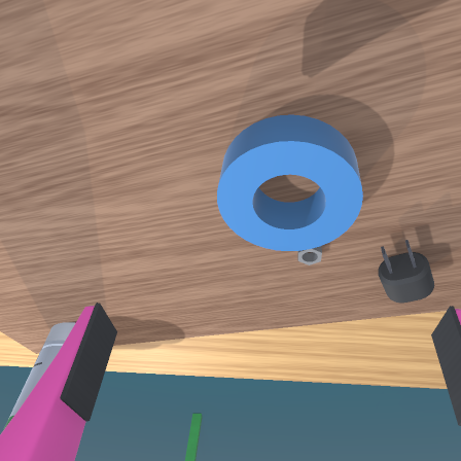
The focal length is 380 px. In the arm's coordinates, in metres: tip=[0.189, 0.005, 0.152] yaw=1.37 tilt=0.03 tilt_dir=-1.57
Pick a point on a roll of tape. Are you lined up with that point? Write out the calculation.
Roll of tape: at (289, 155)
Where the gripper would land: (279, 151)
Gap right in the picture ≈ 0.004 m
Gap up in the picture ≈ 0.011 m
Picture right, in the arm's axes = (cos(yaw), sin(yaw)) = (cos(1.37), sin(1.37)) = (0.199, 0.980)
Picture up, in the arm's axes = (-sin(yaw), cos(yaw)) = (-0.980, 0.199)
Move = gap right × picture right + gap up × picture up = 0.004 × (0.199, 0.980) + 0.011 × (-0.980, 0.199) = (-0.010, 0.006) m
Target = tip + move = (0.189, 0.005) + (-0.010, 0.006) = (0.179, 0.011) m
Distance to move = √((-0.010)² + 0.006²) = 0.012 m
Lined up (within 0.02 m)? 0.012 < 0.02, so yes
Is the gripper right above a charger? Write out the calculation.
Charger: at (405, 276)
Where the gripper would land: (279, 151)
Gap right in the picture ≈ 0.068 m
Gap up in the picture ≈ -0.066 m
Picture right, in the arm's axes = (cos(yaw), sin(yaw)) = (cos(1.37), sin(1.37)) = (0.199, 0.980)
Picture up, in the arm's axes = (-sin(yaw), cos(yaw)) = (-0.980, 0.199)
Move = gap right × picture right + gap up × picture up = 0.068 × (0.199, 0.980) + (-0.066) × (-0.980, 0.199) = (0.078, 0.054) m
Target = tip + move = (0.189, 0.005) + (0.078, 0.054) = (0.267, 0.059) m
Distance to move = √(0.078² + 0.054²) = 0.095 m
Lined up (within 0.02 m)? 0.095 ≥ 0.02, so no
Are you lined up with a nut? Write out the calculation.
Nut: at (310, 256)
Where the gripper would land: (279, 151)
Gap right in the picture ≈ 0.018 m
Gap up in the picture ≈ -0.068 m
Picture right, in the arm's axes = (cos(yaw), sin(yaw)) = (cos(1.37), sin(1.37)) = (0.199, 0.980)
Picture up, in the arm's axes = (-sin(yaw), cos(yaw)) = (-0.980, 0.199)
Move = gap right × picture right + gap up × picture up = 0.018 × (0.199, 0.980) + (-0.068) × (-0.980, 0.199) = (0.070, 0.004) m
Target = tip + move = (0.189, 0.005) + (0.070, 0.004) = (0.259, 0.009) m
Distance to move = √(0.070² + 0.004²) = 0.070 m
Lined up (within 0.02 m)? 0.070 ≥ 0.02, so no
